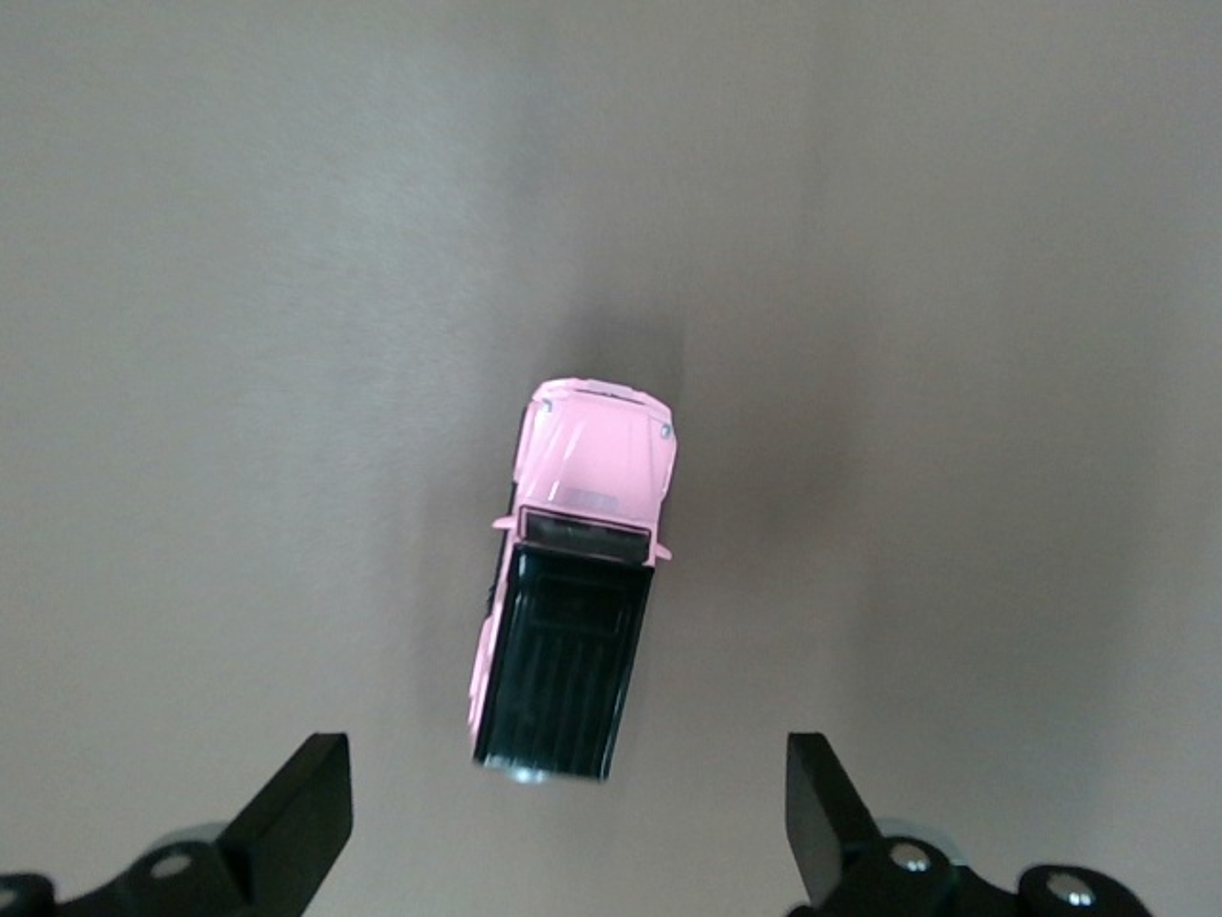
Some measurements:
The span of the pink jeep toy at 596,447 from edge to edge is 0.044 m.
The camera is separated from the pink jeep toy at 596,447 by 0.230 m.
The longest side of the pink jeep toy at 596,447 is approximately 0.125 m.
